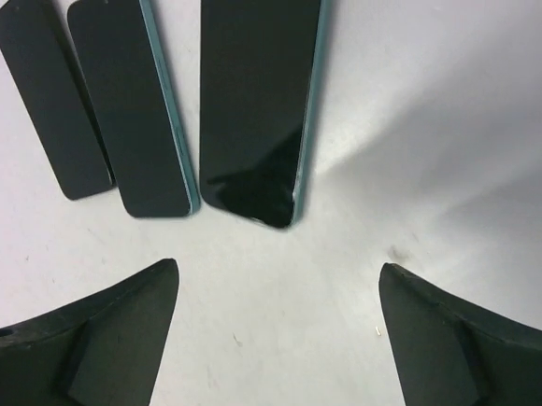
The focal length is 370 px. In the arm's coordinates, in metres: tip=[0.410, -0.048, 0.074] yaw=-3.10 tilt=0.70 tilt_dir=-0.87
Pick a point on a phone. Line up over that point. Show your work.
Phone: pixel (114, 32)
Spot straight below the gripper: (334, 222)
Gap right in the picture: about -0.143 m
Gap up in the picture: about 0.104 m
Picture right, in the arm's axes = (cos(yaw), sin(yaw)) = (cos(-3.10), sin(-3.10)) = (-0.999, -0.042)
Picture up, in the arm's axes = (-sin(yaw), cos(yaw)) = (0.042, -0.999)
Move = gap right * picture right + gap up * picture up = -0.143 * (-0.999, -0.042) + 0.104 * (0.042, -0.999) = (0.147, -0.098) m
New position = tip + move = (0.410, -0.048) + (0.147, -0.098) = (0.557, -0.146) m
Distance to move = sqrt(0.147^2 + (-0.098)^2) = 0.177 m
Already lined up (within 0.02 m)? 0.177 >= 0.02, so no
